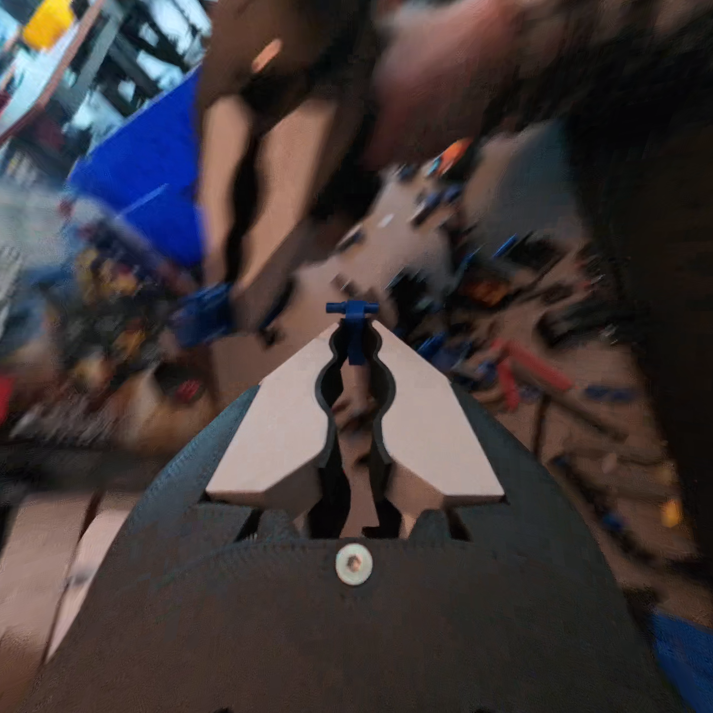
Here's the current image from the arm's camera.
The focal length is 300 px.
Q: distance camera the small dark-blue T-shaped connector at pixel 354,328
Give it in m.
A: 0.132m
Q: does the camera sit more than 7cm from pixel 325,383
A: Yep
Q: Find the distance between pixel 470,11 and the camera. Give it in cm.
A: 14.2cm
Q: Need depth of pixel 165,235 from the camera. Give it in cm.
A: 36.2cm
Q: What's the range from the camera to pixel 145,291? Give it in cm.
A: 29.8cm
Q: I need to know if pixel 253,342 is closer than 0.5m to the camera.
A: Yep
